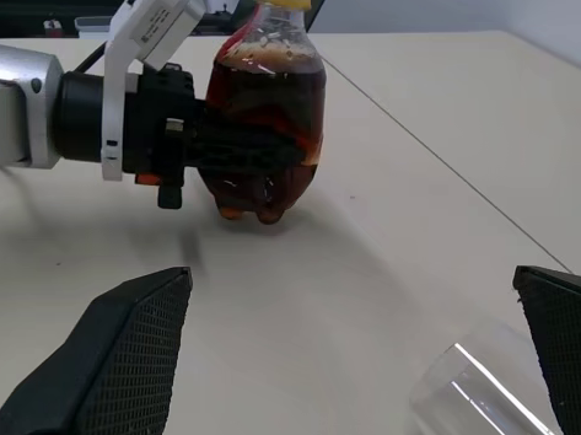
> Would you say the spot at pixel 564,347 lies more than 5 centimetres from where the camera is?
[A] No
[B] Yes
B
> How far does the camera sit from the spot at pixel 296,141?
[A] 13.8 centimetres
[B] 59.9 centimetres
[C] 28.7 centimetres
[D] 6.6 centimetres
C
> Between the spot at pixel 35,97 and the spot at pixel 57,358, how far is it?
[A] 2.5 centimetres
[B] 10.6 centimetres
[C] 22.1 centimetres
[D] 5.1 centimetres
C
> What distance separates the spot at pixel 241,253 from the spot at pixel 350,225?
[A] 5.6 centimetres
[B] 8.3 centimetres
B
